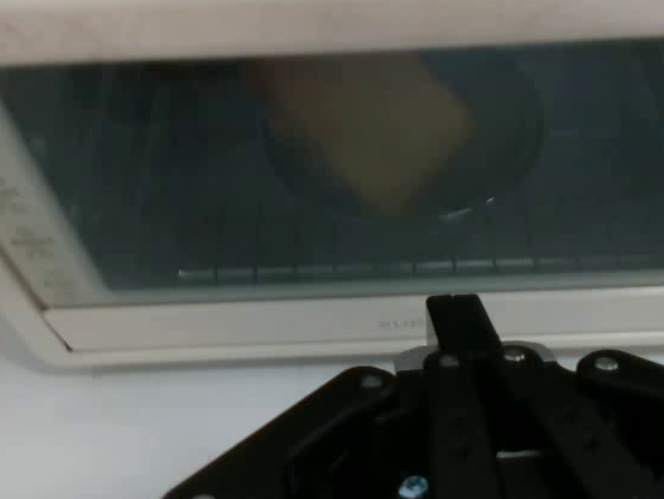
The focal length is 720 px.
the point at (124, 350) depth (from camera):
42.5 cm
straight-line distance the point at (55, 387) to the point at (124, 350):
5.5 cm
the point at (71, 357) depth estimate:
42.2 cm
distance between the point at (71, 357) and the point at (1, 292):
6.9 cm
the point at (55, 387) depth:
44.3 cm
